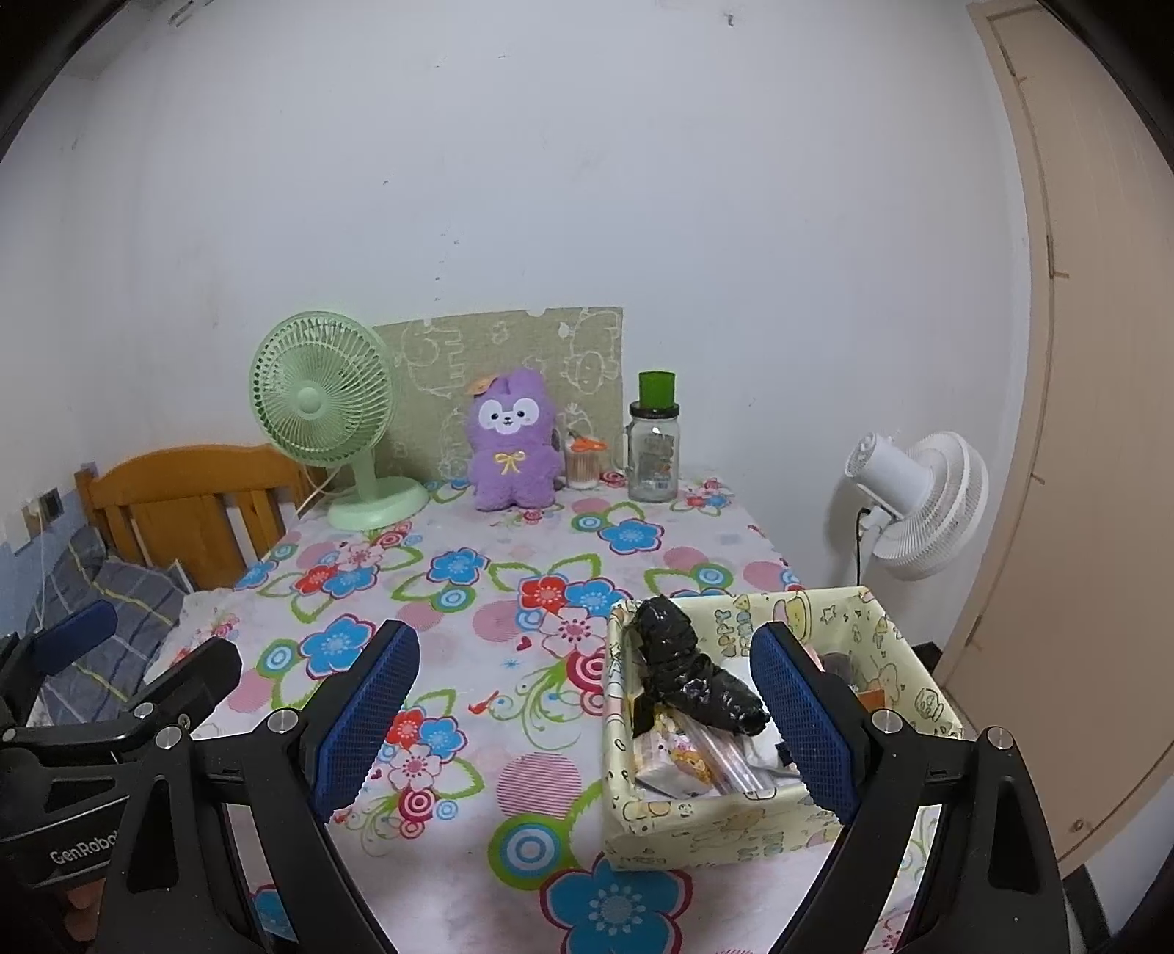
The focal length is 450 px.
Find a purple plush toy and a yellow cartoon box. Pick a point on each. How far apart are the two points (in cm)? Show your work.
Purple plush toy: pixel (515, 465), depth: about 63.9 cm
Yellow cartoon box: pixel (646, 833), depth: about 15.0 cm
Offset across the image: about 22.6 cm
Depth offset = 63.9 - 15.0 = 48.9 cm
Total distance = sqrt(offset across the image^2 + depth offset^2) = sqrt(22.6^2 + 48.9^2) = 53.9 cm
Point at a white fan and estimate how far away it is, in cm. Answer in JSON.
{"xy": [927, 492], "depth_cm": 61.7}
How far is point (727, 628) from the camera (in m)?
0.292
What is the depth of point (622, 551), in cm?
54.1
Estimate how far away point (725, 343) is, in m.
0.711
